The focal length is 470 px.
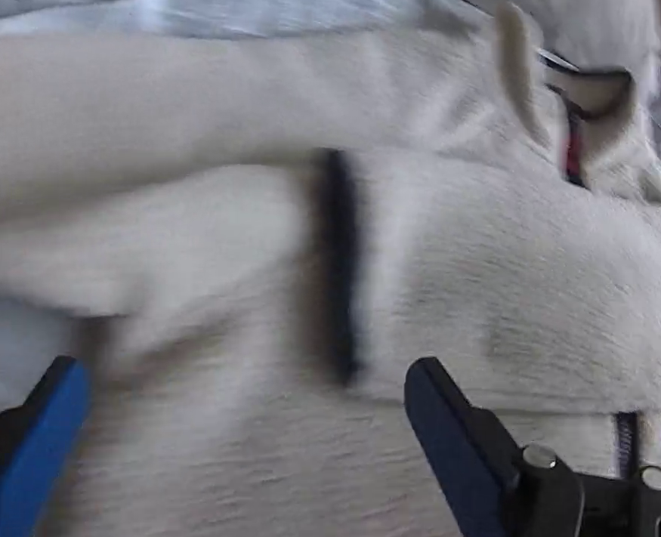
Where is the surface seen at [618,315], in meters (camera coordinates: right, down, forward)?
(0.181, 0.031, 0.248)

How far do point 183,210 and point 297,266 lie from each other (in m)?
0.06

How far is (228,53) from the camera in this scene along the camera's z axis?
0.27 meters

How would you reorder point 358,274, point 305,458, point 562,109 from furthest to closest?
point 562,109 → point 358,274 → point 305,458

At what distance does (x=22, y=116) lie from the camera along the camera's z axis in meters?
0.19

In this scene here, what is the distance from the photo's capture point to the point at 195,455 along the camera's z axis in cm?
15.5

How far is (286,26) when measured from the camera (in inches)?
11.61

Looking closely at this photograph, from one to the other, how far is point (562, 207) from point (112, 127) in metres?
0.27

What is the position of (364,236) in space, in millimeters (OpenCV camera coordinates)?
(15, -14, 208)

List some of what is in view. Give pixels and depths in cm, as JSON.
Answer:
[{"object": "cream fleece jacket", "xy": [233, 520], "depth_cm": 14.8}, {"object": "dark zip pocket", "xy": [344, 262], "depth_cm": 20.6}, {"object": "collar", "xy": [522, 60], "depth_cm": 31.3}, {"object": "sleeve", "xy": [84, 127], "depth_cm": 20.4}]

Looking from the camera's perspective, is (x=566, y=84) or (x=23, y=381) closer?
(x=23, y=381)

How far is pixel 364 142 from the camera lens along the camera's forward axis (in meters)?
0.27

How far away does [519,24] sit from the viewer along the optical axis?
0.31 metres

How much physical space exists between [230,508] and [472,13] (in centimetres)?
43.3

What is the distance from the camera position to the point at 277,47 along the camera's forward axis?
280 mm

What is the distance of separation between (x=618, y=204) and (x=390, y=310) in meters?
0.24

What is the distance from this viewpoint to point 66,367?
91 millimetres

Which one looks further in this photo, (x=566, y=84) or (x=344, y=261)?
(x=566, y=84)
